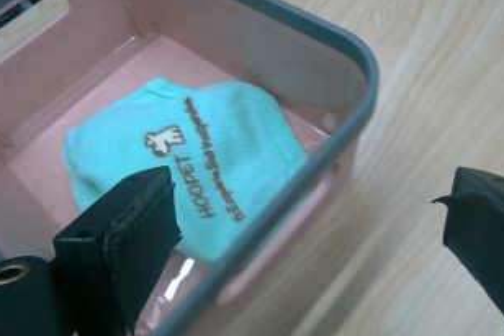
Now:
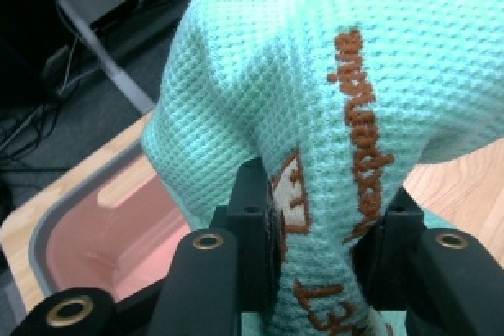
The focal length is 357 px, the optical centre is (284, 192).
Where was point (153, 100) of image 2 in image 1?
hidden
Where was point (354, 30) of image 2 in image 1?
out of view
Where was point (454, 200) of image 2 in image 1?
hidden
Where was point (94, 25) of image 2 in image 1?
out of view
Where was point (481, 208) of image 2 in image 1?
[393, 52]
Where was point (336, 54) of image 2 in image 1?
out of view
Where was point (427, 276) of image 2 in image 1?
on the gripper
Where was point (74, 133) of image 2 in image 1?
out of view
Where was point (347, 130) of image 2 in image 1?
out of view
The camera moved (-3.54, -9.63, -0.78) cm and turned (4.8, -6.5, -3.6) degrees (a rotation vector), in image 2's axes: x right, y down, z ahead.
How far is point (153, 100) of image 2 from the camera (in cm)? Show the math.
In image 1: hidden, so can't triangulate
Estimated depth ≈ 143.4 cm
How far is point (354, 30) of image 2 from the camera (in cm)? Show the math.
In image 1: out of view, so can't triangulate
Estimated depth ≈ 7.1 cm
